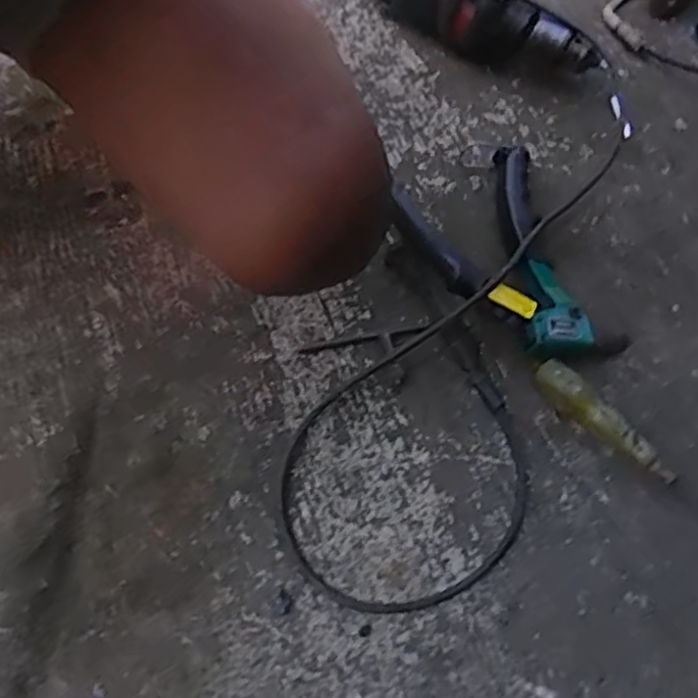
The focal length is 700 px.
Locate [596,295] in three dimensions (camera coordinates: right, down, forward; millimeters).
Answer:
(199, -43, 558)

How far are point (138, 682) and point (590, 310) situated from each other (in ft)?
1.39

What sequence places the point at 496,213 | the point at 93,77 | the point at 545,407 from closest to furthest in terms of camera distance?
the point at 93,77 < the point at 545,407 < the point at 496,213

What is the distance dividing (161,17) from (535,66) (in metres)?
0.43

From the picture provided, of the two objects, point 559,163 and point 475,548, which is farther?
point 559,163

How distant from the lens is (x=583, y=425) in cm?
51.2

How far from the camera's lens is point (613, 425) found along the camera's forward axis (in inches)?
19.71

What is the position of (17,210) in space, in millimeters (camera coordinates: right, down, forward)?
(-294, -123, 614)

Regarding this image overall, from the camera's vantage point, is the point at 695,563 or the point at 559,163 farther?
the point at 559,163

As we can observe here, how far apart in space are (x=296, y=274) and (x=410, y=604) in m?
0.26

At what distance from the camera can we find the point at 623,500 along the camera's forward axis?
1.636 feet

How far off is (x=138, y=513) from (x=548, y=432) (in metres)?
0.31

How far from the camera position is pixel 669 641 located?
469mm

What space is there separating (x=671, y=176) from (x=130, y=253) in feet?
1.55

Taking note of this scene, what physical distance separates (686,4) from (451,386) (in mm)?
457

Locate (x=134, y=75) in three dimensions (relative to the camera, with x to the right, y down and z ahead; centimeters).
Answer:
(-11.0, -14.1, 35.6)

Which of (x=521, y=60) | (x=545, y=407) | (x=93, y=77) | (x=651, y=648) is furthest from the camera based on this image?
(x=521, y=60)

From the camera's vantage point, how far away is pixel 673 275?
1.863ft

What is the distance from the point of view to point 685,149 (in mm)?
618

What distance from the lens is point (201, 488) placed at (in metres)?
0.51

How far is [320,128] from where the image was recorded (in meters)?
0.32

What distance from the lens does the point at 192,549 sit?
0.50 meters

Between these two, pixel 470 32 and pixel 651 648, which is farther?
pixel 470 32
